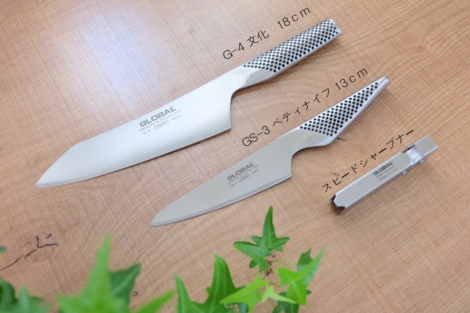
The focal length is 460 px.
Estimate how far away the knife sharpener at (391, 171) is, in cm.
38.4
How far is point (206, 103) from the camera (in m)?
0.399
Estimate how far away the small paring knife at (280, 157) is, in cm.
39.5
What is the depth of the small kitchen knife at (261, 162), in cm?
39.5
